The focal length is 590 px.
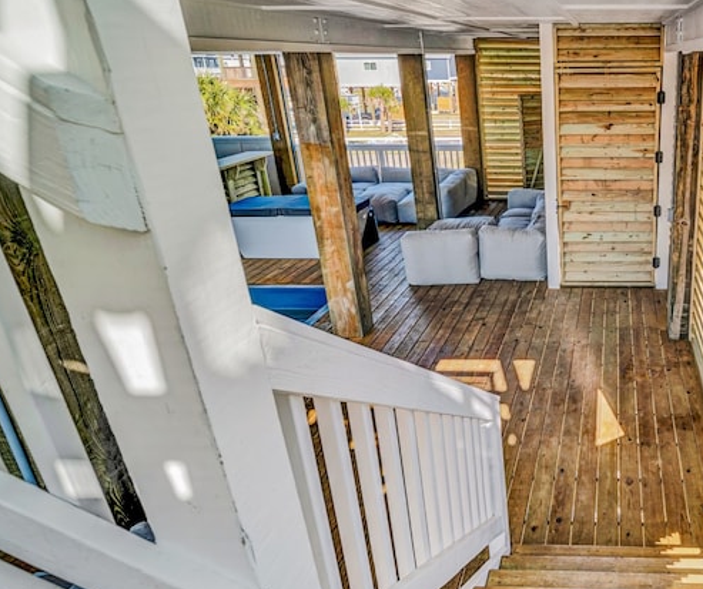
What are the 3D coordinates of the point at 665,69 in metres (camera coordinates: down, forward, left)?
(-1.86, 4.73, -2.59)

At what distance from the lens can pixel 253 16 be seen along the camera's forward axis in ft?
10.1

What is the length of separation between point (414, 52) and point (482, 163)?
3212mm

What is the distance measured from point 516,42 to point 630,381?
5956 millimetres

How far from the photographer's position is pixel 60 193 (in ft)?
1.73

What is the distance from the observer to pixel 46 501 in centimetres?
76

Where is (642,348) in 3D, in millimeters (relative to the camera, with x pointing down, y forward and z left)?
(425, 4554, -2287)

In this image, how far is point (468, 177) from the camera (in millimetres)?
8737

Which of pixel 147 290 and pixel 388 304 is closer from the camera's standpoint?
pixel 147 290

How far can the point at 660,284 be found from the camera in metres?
5.46

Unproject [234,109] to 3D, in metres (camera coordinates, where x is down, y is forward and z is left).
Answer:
(-3.91, 12.44, 2.45)

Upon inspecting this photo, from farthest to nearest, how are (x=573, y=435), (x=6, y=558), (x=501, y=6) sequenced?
(x=573, y=435), (x=501, y=6), (x=6, y=558)

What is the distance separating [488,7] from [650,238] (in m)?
3.30

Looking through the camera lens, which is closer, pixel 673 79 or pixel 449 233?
pixel 673 79

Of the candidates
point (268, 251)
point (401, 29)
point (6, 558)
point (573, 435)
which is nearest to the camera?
point (6, 558)

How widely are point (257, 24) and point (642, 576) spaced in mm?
3158

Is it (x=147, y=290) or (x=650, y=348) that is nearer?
(x=147, y=290)

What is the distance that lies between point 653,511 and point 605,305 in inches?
102

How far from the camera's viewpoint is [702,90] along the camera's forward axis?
373cm

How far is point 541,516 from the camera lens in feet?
10.3

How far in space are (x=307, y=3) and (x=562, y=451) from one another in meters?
2.90

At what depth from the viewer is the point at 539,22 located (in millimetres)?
4689

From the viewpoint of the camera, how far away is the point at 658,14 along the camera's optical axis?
3.77 metres
